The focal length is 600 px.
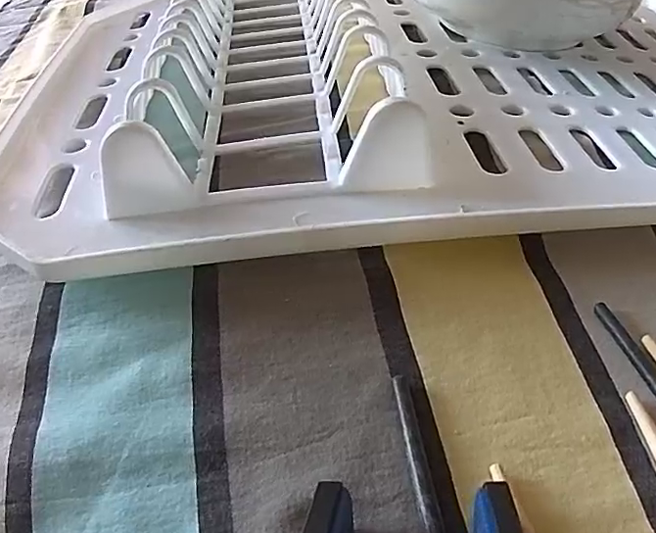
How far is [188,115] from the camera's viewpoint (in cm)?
21.4

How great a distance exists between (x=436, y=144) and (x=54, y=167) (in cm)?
14.8

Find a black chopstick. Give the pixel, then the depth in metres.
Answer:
(421, 484), 0.130 metres

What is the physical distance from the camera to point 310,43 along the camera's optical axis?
293 mm

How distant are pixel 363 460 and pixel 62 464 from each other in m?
0.08

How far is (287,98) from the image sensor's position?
251 millimetres

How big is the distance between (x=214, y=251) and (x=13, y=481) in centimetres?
8.5

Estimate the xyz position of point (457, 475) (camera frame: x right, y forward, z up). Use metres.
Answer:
(0.029, 0.131, -0.048)

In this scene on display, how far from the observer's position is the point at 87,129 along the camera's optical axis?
0.24 meters

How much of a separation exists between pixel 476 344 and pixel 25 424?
4.97 inches

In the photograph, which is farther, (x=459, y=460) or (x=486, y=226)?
(x=486, y=226)

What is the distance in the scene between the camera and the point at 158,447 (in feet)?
0.46

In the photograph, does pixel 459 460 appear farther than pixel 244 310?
No

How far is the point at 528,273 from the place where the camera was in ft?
0.59

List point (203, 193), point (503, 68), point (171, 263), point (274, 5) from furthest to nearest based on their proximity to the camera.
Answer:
point (274, 5) → point (503, 68) → point (203, 193) → point (171, 263)

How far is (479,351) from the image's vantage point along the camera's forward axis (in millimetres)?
157

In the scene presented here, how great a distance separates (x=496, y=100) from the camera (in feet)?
0.82

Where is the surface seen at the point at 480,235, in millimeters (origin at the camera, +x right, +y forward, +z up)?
(46, 179, 10)

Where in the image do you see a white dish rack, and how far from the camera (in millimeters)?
(328,224), 171 millimeters
